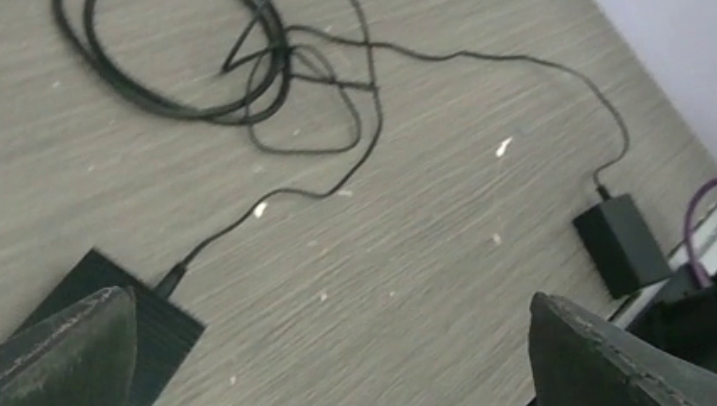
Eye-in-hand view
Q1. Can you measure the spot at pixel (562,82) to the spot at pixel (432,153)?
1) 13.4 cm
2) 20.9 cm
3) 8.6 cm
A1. 2

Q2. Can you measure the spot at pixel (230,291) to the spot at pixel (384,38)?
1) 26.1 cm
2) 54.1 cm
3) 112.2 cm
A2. 1

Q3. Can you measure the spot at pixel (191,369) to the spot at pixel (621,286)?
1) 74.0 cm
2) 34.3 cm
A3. 2

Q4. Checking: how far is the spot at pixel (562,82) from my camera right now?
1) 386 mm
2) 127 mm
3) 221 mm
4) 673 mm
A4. 4

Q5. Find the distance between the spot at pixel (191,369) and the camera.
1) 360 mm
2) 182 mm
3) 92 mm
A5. 1

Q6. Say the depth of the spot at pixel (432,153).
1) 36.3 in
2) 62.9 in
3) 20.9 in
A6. 3

